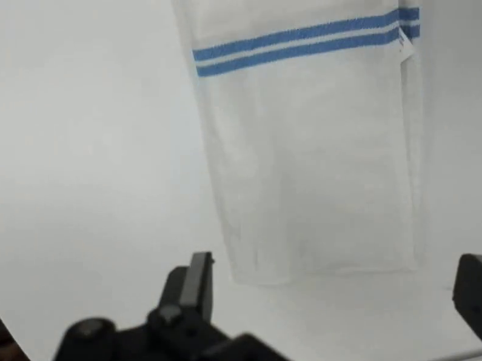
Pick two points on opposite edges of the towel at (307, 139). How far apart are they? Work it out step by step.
True span ≈ 21.2 cm
Edges: (205, 142), (417, 137)
Apparent span = √((417 − 205)² + (142 − 137)²) = 212 px
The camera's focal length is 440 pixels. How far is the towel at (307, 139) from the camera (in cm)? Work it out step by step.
Distance = focal length × true span / apparent span = 440 × 21.2 / 212 = 44.0 cm
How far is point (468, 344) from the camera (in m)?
0.524
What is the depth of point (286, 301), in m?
0.540
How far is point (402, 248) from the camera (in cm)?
47.8
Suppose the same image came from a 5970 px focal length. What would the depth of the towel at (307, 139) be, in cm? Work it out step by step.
Distance = focal length × true span / apparent span = 5970 × 21.2 / 212 = 597.0 cm
